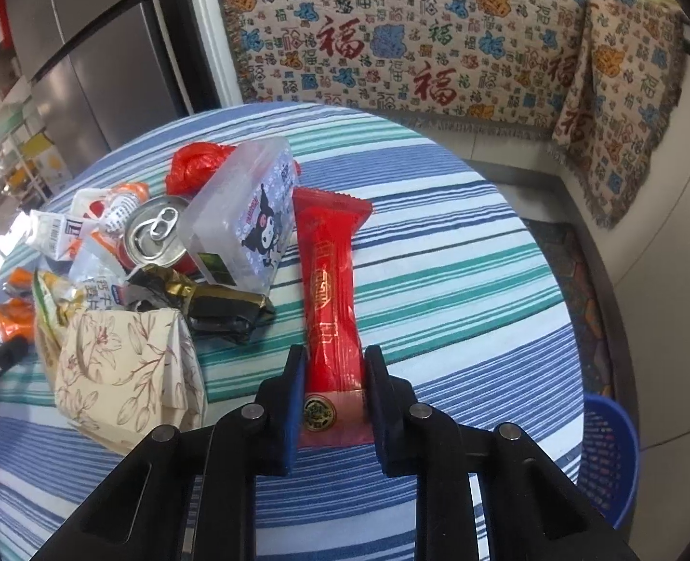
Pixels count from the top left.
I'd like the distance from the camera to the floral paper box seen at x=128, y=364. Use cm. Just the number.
9.6
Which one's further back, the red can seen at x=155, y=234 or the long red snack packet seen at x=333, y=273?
red can
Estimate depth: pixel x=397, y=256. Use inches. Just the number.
6.9
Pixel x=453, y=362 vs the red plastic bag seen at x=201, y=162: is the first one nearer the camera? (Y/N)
Y
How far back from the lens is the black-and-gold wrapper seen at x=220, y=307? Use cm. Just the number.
11.6
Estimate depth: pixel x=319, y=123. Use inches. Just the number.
11.2
